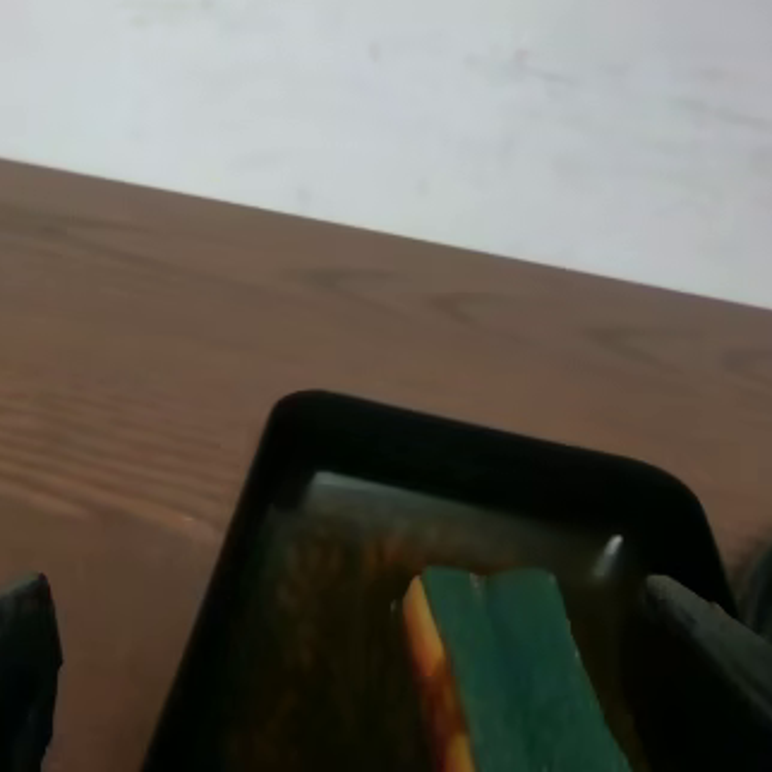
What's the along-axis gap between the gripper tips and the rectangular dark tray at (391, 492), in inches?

approx. 8.4 in

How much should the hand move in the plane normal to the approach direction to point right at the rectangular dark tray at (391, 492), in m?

right by 0.023 m, down by 0.143 m

